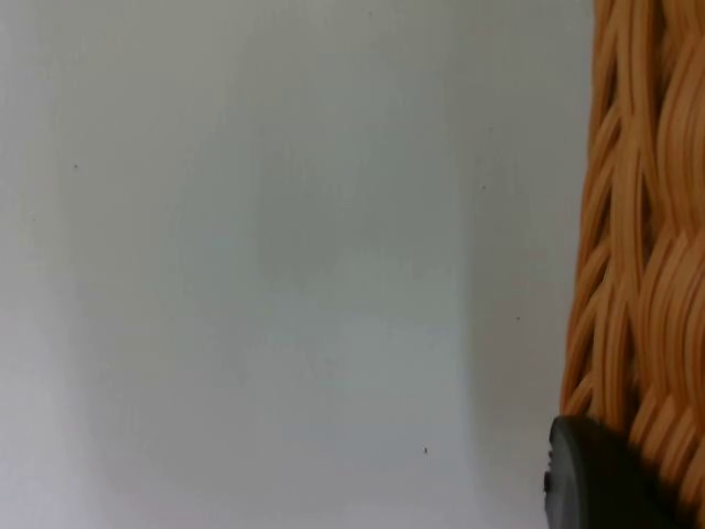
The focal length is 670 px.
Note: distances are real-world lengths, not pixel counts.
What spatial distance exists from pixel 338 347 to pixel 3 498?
0.12 metres

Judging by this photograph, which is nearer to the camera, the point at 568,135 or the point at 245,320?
the point at 245,320

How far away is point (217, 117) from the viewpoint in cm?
22.5

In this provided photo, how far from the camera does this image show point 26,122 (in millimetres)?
204

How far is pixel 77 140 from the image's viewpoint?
0.21m

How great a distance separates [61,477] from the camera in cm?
22.0

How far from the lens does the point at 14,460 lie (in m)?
0.21

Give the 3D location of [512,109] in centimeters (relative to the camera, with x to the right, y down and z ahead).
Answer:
(6.2, -6.6, 26.8)

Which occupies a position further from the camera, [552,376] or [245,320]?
[552,376]

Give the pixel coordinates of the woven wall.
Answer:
(644, 254)

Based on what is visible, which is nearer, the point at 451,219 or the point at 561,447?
the point at 561,447

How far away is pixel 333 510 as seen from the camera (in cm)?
25.9

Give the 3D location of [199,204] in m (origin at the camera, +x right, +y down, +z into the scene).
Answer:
(-0.053, -0.024, 0.227)

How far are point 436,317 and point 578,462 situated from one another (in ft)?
0.48

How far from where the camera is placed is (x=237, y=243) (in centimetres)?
23.4

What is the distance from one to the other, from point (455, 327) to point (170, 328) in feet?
0.37

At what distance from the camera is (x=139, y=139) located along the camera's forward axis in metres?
0.22

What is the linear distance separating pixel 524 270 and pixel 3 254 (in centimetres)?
19.3
